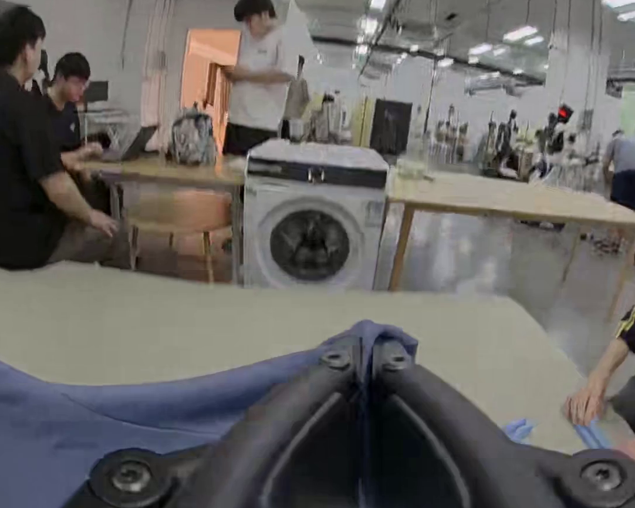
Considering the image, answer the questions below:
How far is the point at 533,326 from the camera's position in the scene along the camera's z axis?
0.80 meters

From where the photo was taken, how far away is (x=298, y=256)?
1.52 meters

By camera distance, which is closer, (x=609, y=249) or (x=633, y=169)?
(x=633, y=169)

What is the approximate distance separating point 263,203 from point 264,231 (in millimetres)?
129

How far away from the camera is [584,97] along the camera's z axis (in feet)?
14.16

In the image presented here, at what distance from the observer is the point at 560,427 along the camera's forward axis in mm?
487

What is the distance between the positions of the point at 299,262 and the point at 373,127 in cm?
671.3

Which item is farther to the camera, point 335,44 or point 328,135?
point 335,44

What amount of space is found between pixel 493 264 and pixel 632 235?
4.144ft

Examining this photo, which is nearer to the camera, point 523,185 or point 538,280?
point 523,185

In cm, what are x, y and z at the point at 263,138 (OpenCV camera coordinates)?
(-33.6, -67.8, 191.2)

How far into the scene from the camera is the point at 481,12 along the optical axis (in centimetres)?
607.2

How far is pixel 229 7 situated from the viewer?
5004mm

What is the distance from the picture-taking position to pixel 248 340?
74.8cm

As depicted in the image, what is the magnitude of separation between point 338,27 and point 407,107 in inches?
102.44

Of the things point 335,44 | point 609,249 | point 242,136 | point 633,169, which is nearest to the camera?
point 242,136

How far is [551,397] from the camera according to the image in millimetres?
560

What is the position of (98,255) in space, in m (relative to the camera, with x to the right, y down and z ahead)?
(-0.815, 0.037, 1.092)

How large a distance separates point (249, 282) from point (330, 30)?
296.90 inches

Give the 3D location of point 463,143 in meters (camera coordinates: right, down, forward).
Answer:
(3.419, -2.557, 7.005)

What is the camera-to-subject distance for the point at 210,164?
1567mm

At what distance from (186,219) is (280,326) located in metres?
1.11

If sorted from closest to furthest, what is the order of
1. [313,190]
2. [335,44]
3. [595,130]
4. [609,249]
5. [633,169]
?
1. [313,190]
2. [633,169]
3. [609,249]
4. [595,130]
5. [335,44]
